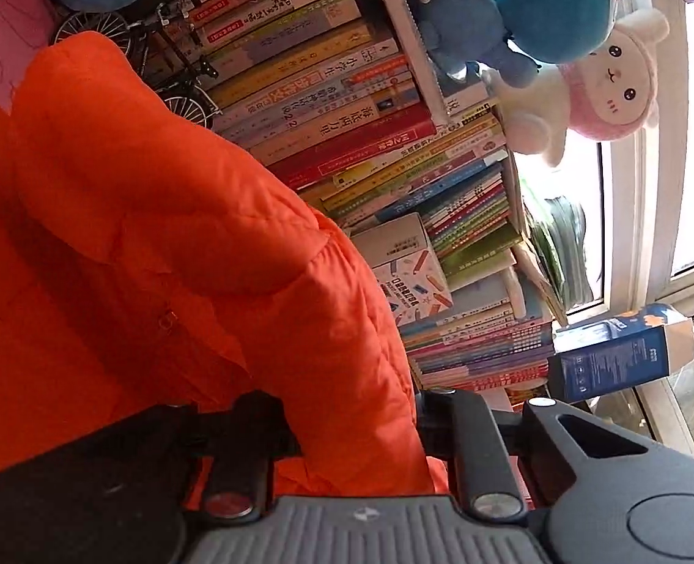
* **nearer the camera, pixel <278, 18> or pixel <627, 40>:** Pixel <278, 18>.
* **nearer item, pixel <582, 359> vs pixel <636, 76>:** Pixel <636, 76>.
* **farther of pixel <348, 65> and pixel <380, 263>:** Pixel <380, 263>.
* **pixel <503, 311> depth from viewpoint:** 0.575 metres.
